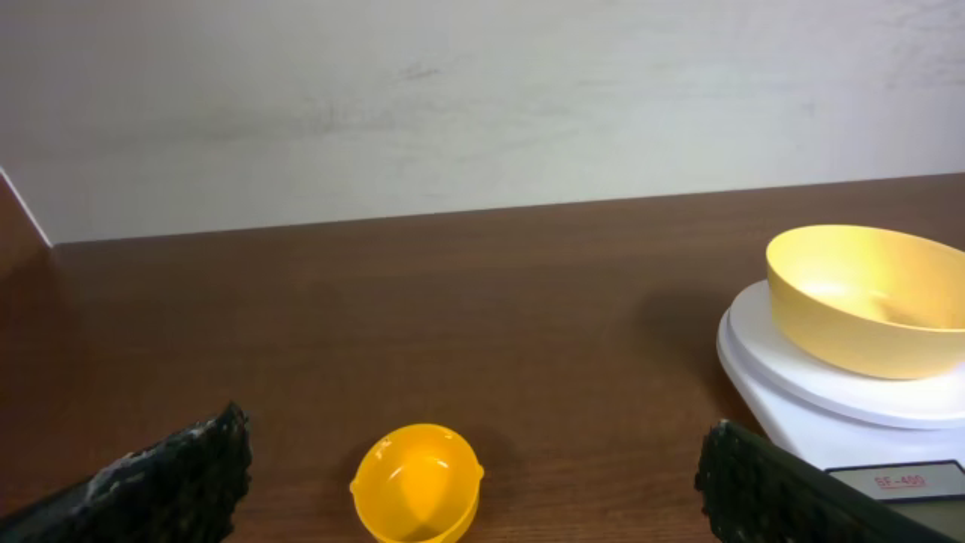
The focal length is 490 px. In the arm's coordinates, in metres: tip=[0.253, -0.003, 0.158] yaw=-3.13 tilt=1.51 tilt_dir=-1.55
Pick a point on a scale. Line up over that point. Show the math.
Scale: pixel (872, 429)
Where the gripper would land: below the image
Error right in the image ≈ 0.200 m
Error up in the image ≈ 0.123 m
Image right, in the arm's axes = (cos(yaw), sin(yaw)) = (cos(-3.13), sin(-3.13)) = (-1.000, -0.012)
Image up, in the arm's axes = (-sin(yaw), cos(yaw)) = (0.012, -1.000)
Move = error right × image right + error up × image up = 0.200 × (-1.000, -0.012) + 0.123 × (0.012, -1.000) = (-0.199, -0.125) m
New position = tip + move = (0.253, -0.003) + (-0.199, -0.125) = (0.054, -0.128) m
Length of the move = √((-0.199)² + (-0.125)²) = 0.235 m
Lined up already (within 0.02 m)? 0.235 ≥ 0.02, so no
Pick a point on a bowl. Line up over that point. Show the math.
Bowl: pixel (866, 284)
Where the gripper would land: below the image
Error right in the image ≈ 0.255 m
Error up in the image ≈ 0.222 m
Image right, in the arm's axes = (cos(yaw), sin(yaw)) = (cos(-3.13), sin(-3.13)) = (-1.000, -0.012)
Image up, in the arm's axes = (-sin(yaw), cos(yaw)) = (0.012, -1.000)
Move = error right × image right + error up × image up = 0.255 × (-1.000, -0.012) + 0.222 × (0.012, -1.000) = (-0.252, -0.225) m
New position = tip + move = (0.253, -0.003) + (-0.252, -0.225) = (0.001, -0.228) m
Length of the move = √((-0.252)² + (-0.225)²) = 0.338 m
Lined up already (within 0.02 m)? 0.338 ≥ 0.02, so no
